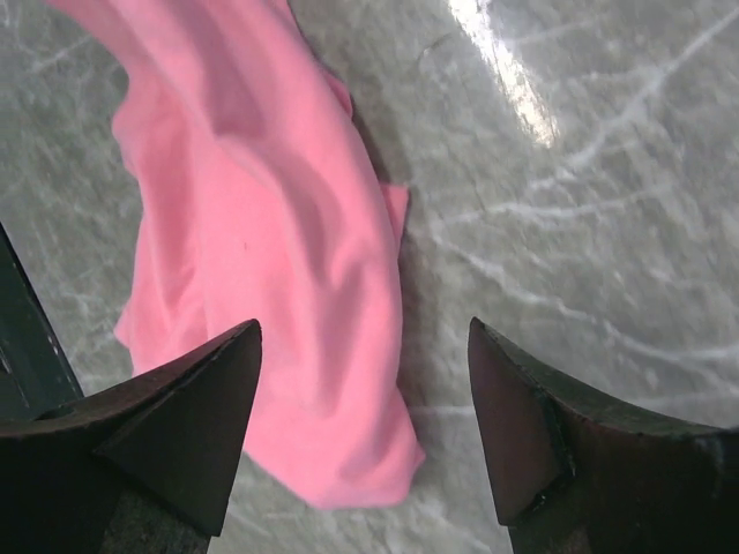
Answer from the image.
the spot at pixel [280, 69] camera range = 218 millimetres
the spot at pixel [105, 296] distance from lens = 355 millimetres
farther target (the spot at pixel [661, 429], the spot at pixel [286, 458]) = the spot at pixel [286, 458]
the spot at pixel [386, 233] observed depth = 221 millimetres
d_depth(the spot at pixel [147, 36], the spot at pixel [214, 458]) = 88 millimetres
